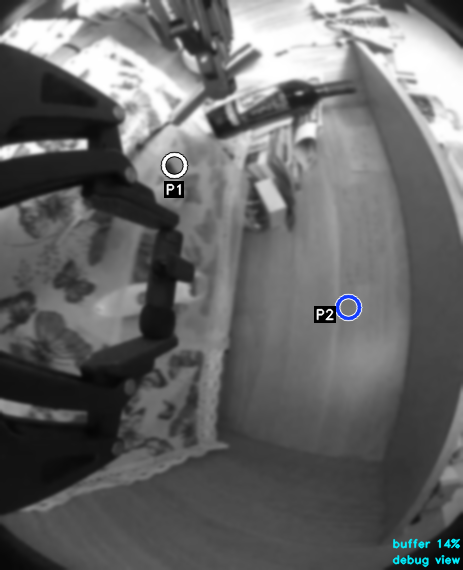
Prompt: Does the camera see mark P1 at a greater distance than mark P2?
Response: nope

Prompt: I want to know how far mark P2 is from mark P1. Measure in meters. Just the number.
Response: 0.352

